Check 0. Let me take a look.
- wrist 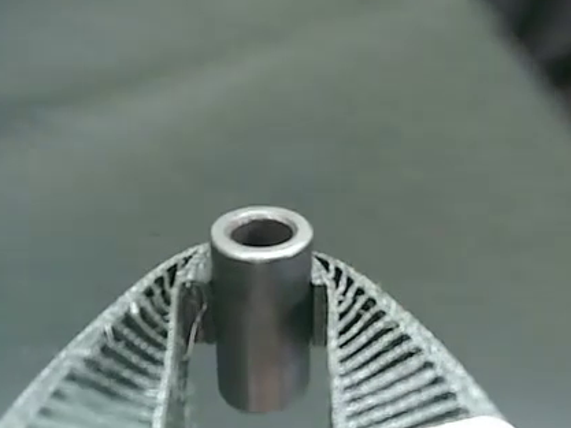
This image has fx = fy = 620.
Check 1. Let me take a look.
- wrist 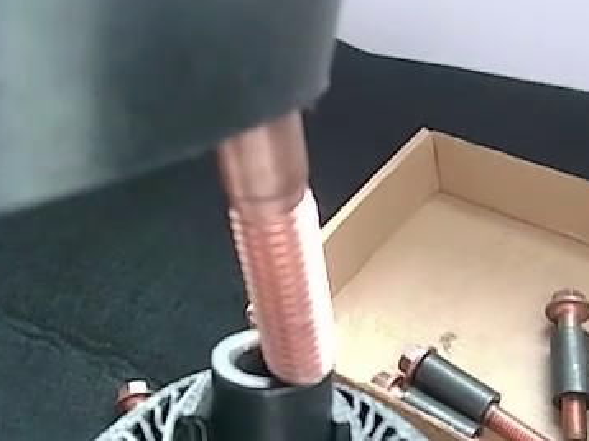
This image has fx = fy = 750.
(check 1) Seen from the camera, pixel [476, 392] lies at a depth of 31 centimetres.
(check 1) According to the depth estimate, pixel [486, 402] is 31 centimetres from the camera.
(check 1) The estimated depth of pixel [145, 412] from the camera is 11 centimetres.
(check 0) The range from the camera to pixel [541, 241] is 29 centimetres.
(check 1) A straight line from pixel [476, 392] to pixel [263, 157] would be 24 centimetres long.
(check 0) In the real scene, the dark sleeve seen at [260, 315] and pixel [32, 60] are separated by 17 centimetres, point to point.
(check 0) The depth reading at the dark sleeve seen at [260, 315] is 12 centimetres.
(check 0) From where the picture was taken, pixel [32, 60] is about 23 centimetres away.
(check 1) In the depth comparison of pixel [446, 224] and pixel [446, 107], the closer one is pixel [446, 224].
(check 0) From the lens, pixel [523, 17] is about 65 centimetres away.
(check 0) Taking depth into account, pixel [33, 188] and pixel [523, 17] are 58 centimetres apart.
